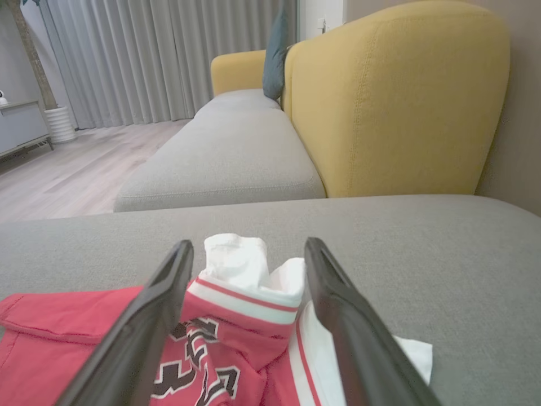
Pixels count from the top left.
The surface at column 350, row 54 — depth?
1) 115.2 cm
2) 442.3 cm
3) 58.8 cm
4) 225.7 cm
3
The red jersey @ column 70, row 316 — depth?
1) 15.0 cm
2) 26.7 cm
2
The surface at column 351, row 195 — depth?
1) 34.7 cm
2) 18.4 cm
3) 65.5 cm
3
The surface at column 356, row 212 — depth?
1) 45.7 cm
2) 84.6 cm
1
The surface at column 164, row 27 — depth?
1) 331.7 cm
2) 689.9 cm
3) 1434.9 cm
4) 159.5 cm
1
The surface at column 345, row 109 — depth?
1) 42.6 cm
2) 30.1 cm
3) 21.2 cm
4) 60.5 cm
4
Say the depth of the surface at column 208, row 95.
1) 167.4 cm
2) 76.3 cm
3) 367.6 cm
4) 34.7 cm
3
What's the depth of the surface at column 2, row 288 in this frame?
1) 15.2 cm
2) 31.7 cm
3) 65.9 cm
2
